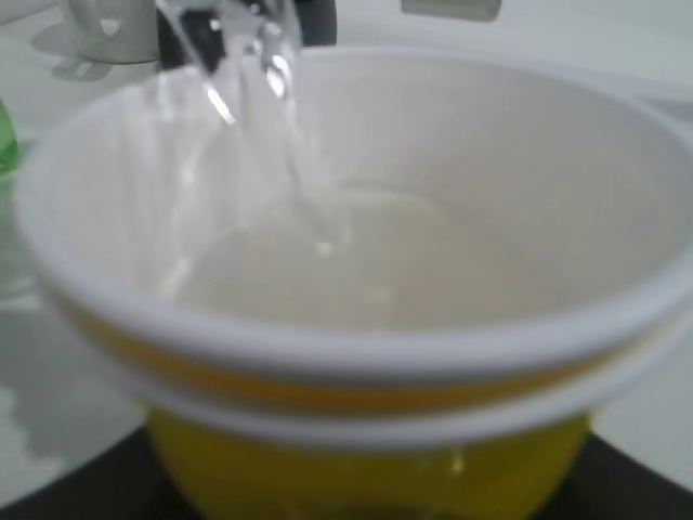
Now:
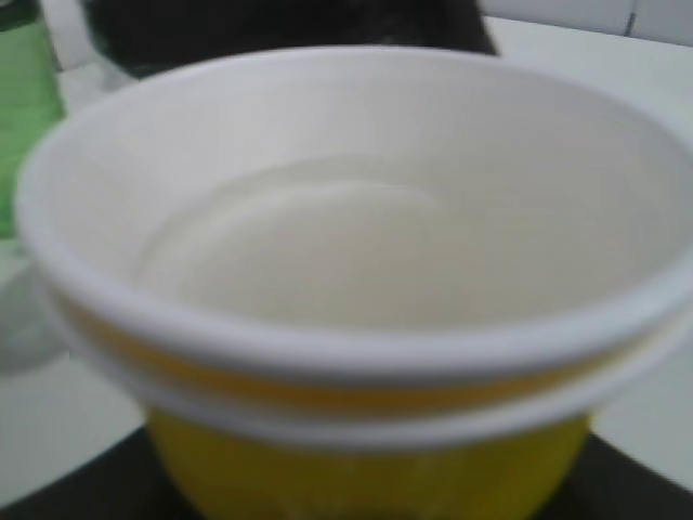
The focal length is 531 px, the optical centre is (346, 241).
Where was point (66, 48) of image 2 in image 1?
out of view
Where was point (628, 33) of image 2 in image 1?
out of view
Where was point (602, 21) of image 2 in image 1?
out of view
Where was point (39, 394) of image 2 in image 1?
out of view
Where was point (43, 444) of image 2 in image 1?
out of view
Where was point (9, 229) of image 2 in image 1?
out of view
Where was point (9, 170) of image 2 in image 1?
out of view
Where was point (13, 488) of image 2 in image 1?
out of view
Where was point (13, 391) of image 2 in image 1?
out of view
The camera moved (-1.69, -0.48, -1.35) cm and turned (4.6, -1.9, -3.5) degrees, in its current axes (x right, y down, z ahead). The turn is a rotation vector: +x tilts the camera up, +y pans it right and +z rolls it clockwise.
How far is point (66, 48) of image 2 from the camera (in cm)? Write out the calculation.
Same point in image 1: out of view, so can't triangulate
Depth: about 44.8 cm
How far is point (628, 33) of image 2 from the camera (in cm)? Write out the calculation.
Same point in image 1: out of view, so can't triangulate
Depth: about 52.9 cm
